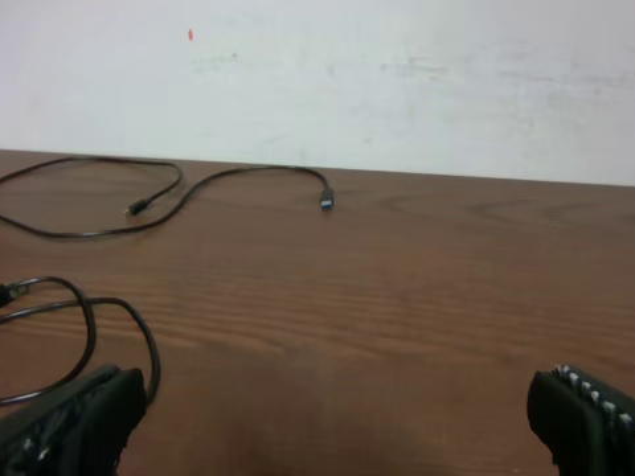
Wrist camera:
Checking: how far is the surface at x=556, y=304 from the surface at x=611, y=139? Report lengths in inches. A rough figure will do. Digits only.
13
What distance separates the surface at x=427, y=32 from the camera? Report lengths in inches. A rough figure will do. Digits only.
20
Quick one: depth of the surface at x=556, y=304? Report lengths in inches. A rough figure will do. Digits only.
15
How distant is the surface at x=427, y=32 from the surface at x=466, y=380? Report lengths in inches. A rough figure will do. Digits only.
16
